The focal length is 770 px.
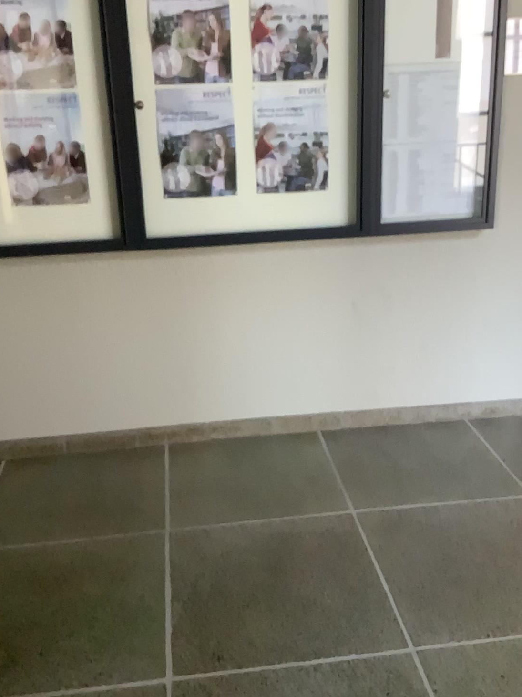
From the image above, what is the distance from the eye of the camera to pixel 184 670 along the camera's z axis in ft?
7.00

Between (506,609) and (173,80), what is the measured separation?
2.16m

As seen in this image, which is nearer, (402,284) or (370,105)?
(370,105)

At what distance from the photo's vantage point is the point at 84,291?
314 centimetres

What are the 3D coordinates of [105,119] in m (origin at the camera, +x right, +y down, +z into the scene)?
(-0.59, -0.87, 2.87)

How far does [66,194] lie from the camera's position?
299 cm

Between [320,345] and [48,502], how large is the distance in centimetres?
128

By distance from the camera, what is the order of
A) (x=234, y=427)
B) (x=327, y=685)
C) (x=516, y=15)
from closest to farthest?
(x=327, y=685) → (x=516, y=15) → (x=234, y=427)

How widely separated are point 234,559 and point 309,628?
40 cm

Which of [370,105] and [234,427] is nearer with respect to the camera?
[370,105]

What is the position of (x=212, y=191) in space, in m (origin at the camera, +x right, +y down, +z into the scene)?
(-0.19, -0.63, 3.05)

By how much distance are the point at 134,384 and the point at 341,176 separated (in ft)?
4.06

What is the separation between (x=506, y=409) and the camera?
352 centimetres

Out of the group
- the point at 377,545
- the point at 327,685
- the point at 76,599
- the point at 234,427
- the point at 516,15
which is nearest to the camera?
the point at 327,685

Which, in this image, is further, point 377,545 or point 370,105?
point 370,105

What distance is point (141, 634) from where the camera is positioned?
227 cm

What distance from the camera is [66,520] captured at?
2819 millimetres

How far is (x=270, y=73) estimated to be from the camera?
115 inches

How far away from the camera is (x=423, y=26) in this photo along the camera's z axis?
2921mm

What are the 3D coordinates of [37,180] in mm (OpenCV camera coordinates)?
(-868, -652, 2955)

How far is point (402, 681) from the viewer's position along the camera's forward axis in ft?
6.81

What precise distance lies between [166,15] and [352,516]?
196cm

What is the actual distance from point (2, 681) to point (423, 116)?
8.06 feet
